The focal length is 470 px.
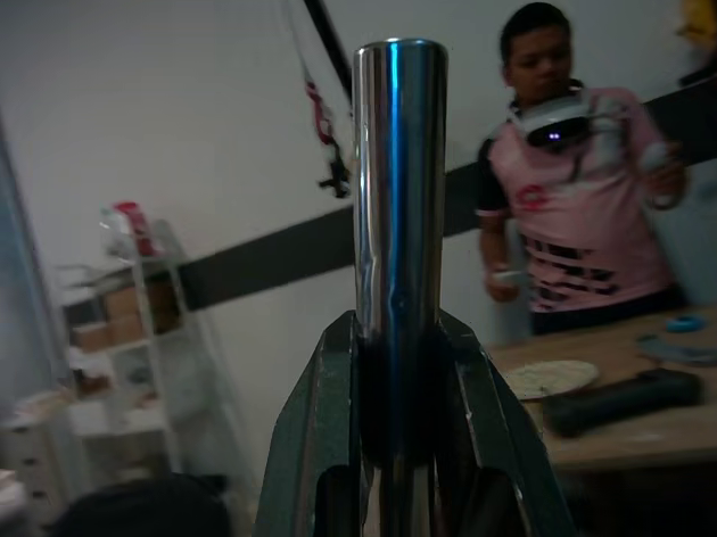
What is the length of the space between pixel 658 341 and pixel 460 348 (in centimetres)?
85.7

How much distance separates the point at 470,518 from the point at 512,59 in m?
1.094

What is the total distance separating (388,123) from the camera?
8.0cm

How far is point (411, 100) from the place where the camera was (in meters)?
0.079

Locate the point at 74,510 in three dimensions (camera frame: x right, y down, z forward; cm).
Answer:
(-54.0, 46.0, 87.8)

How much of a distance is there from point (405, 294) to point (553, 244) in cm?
107.0

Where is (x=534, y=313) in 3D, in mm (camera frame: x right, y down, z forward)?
(443, 114, 1152)

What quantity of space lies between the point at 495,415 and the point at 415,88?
0.183ft

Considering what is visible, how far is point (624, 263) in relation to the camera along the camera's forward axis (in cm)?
99.3

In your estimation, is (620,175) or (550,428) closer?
(550,428)

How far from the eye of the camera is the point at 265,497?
0.064 metres

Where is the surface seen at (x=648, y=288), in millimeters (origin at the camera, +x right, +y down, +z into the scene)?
(635, 44, 994)

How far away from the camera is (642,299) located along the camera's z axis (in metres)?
1.000

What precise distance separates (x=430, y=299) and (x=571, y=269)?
3.507 feet

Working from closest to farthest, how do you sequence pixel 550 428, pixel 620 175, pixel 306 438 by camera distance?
1. pixel 306 438
2. pixel 550 428
3. pixel 620 175

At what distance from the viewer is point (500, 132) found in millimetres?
1104

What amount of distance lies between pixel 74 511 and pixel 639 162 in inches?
52.56

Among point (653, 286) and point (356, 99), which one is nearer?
point (356, 99)

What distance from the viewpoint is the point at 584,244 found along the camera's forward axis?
39.87 inches

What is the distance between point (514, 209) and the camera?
1119 mm

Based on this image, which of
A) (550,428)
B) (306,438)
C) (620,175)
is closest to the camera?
(306,438)

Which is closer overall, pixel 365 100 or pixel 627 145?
pixel 365 100

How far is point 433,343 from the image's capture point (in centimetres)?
8.6
